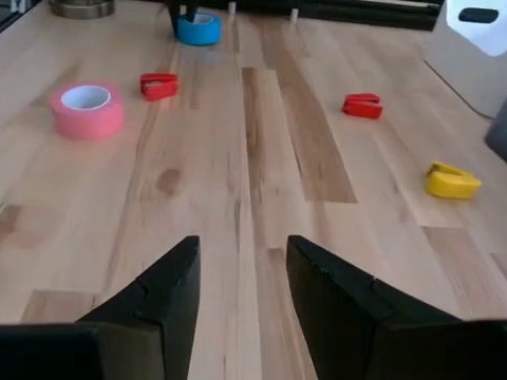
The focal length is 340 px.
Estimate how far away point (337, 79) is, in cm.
43.7
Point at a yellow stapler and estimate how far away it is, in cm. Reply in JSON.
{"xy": [454, 184], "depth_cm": 28.2}
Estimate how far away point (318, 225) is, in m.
0.256
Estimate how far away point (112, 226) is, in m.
0.238
